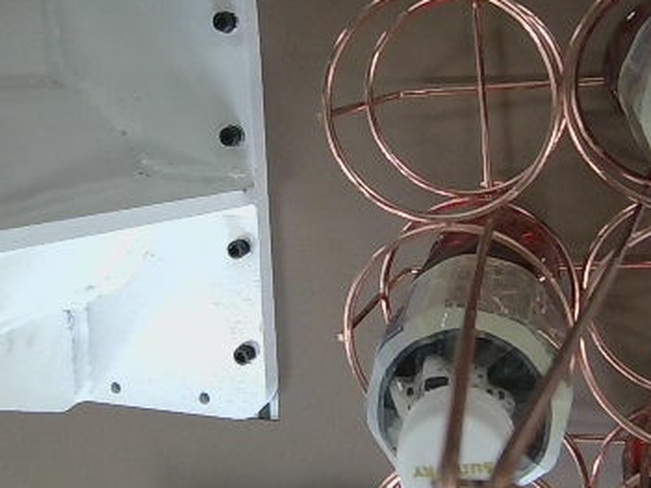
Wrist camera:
How far does the camera sit from the spot at pixel column 306, row 242 (m)?
around 0.474 metres
What is the depth value of the spot at pixel column 240, row 320 (m)?
around 0.489 metres
I'd like the distance from the camera to the spot at pixel column 533, row 351. [m]
around 0.273 metres
